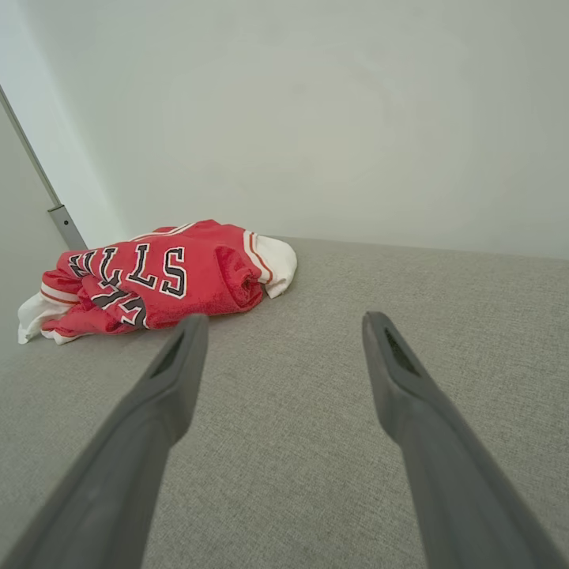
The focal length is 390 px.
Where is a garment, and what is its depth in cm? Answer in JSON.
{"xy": [156, 281], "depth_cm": 35.6}
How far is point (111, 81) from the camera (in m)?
0.86
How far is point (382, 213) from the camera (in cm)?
62.9
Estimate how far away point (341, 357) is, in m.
0.28
